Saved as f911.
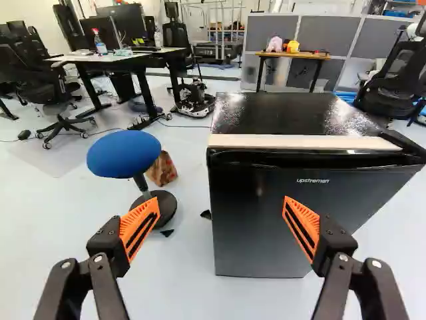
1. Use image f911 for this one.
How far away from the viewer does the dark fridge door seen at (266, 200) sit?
0.40 m
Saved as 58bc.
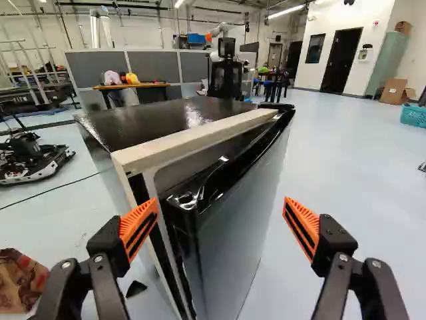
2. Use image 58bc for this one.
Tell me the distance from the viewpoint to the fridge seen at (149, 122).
0.35 m
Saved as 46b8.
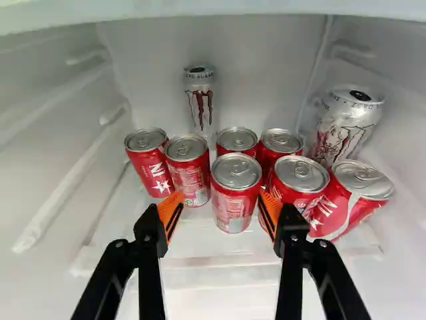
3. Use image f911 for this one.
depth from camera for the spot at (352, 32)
2.18 m
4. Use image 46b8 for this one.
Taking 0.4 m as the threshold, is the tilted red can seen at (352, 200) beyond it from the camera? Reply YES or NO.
NO
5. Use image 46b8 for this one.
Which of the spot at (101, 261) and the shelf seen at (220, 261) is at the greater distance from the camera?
the shelf seen at (220, 261)
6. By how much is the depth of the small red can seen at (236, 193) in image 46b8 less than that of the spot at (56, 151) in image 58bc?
1.58 m
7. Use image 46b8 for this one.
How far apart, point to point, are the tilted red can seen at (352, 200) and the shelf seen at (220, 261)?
0.16 m
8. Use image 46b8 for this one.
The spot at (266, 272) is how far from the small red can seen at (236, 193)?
0.12 m
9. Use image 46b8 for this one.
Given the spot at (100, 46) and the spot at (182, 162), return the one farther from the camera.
the spot at (100, 46)
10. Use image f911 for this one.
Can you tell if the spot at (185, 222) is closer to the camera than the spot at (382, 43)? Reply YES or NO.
YES
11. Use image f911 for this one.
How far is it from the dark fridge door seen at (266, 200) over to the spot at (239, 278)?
0.66 m
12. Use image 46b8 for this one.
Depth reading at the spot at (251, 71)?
0.30 m
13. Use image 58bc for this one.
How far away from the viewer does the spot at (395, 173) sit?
1.61 m
